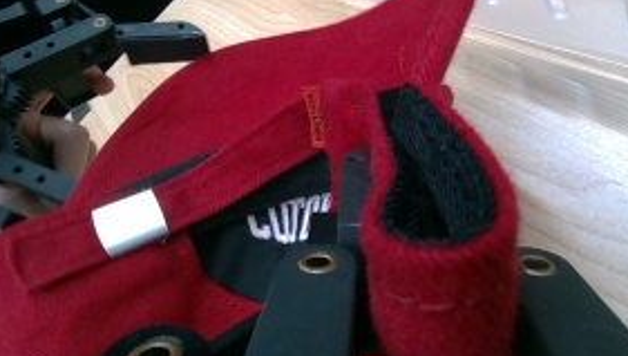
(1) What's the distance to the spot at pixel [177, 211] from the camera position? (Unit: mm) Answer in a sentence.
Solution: The distance from the camera to the spot at pixel [177, 211] is 161mm.
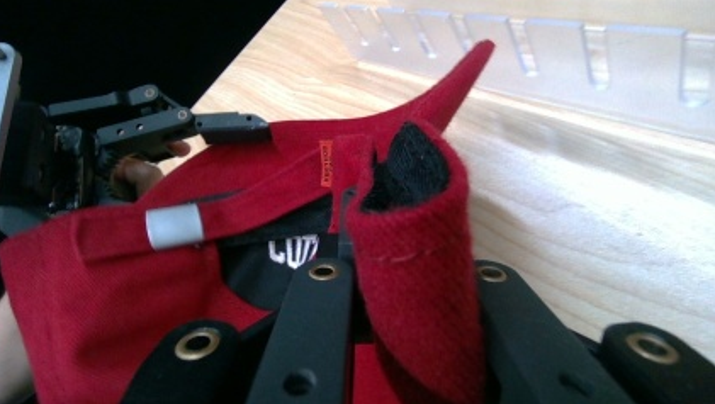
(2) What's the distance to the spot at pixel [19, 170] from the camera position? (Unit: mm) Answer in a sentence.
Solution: The distance from the camera to the spot at pixel [19, 170] is 152mm.
